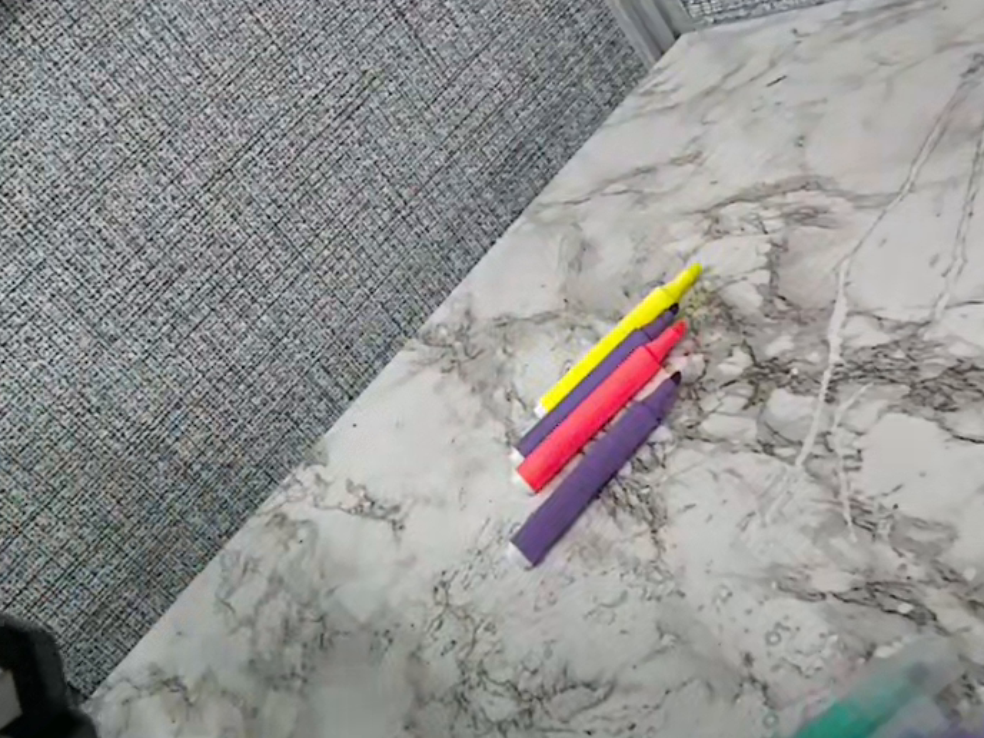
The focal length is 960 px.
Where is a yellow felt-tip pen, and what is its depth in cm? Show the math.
Location: (660, 301)
Opposite edges: (540, 402), (701, 265)
Apparent span = √((701 - 540)² + (402 - 265)²) = 211 px
Actual span ≈ 11.8 cm
Distance = focal length · actual span / apparent span = 960 · 11.8 / 211 = 53.7 cm
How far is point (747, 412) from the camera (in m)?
0.448
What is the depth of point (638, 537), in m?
0.434
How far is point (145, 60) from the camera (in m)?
0.713
